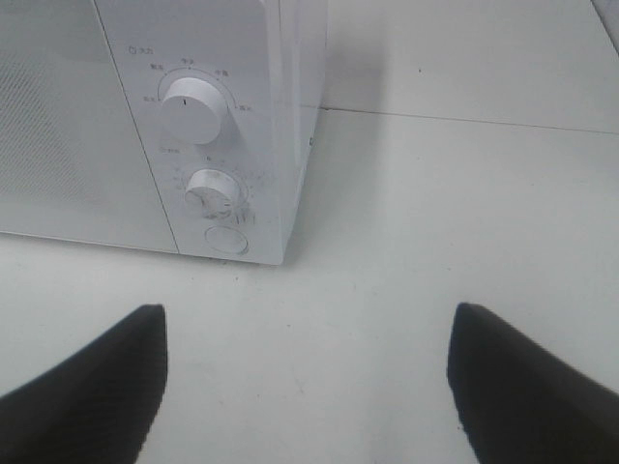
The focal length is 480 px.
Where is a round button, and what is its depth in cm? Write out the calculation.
Position in the image: (194, 108)
Edge pixels: (182, 140), (204, 82)
Size in the image = √((204 - 182)² + (140 - 82)²) = 62 px
True size ≈ 4.0 cm
Distance = focal length × true size / size in the image = 480 × 4.0 / 62 = 31.0 cm
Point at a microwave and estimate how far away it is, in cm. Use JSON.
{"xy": [158, 118], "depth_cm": 31.1}
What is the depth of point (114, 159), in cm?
34.7
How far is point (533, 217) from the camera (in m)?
0.484
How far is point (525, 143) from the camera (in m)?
0.557
